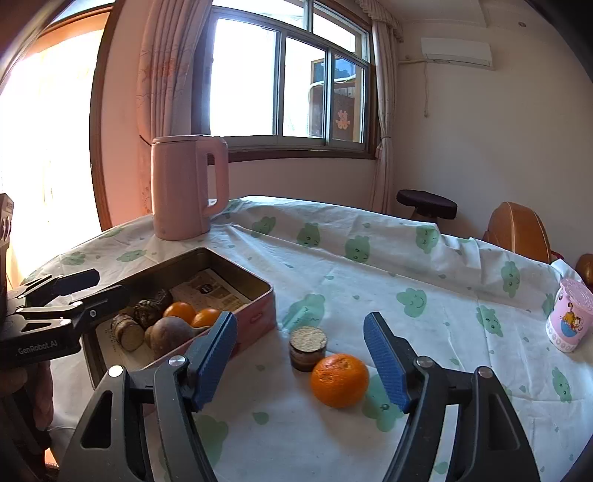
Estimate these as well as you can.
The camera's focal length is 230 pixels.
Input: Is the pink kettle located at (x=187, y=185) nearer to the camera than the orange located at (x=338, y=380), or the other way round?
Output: orange
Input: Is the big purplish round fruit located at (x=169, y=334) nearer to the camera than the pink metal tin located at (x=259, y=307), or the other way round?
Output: big purplish round fruit
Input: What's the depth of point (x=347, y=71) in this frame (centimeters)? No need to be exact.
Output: 160
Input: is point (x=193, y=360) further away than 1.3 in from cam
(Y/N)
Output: Y
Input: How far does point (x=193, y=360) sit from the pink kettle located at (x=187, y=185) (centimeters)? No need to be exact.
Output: 41
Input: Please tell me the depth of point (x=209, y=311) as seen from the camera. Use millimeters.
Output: 207
